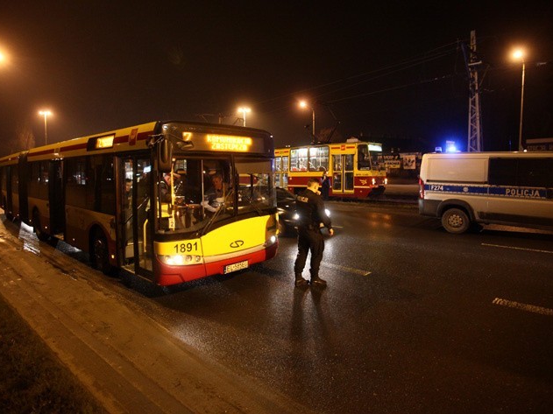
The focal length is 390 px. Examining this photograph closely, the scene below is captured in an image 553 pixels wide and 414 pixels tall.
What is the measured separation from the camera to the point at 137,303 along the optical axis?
6.18 meters

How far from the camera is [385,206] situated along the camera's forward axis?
2044 cm

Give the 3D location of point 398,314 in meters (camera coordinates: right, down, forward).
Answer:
(1.72, 1.52, 5.55)

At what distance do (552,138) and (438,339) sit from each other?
39325 mm

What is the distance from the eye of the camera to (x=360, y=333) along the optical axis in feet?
16.3

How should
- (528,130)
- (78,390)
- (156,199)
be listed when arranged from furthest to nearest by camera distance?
(528,130), (156,199), (78,390)

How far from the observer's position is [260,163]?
7.17 metres

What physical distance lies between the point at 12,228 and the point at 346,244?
38.9 feet

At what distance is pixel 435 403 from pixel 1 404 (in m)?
3.66

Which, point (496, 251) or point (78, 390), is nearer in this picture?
point (78, 390)

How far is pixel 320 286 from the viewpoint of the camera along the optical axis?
22.3ft

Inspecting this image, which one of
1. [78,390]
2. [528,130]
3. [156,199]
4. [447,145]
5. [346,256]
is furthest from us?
[528,130]

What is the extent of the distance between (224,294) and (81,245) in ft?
12.3

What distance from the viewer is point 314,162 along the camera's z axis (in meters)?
23.3

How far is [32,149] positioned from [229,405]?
11043 mm

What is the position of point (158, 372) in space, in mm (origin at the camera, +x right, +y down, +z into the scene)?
(-1217, 1703, 4028)

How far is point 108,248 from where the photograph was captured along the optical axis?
284 inches

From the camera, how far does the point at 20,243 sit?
1098 cm

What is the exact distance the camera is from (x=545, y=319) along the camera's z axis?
5298mm

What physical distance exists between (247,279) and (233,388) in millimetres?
3668

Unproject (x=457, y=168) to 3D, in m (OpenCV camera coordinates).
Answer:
(5.48, -1.16, 11.89)

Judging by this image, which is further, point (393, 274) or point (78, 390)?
point (393, 274)

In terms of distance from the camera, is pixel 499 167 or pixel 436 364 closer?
pixel 436 364
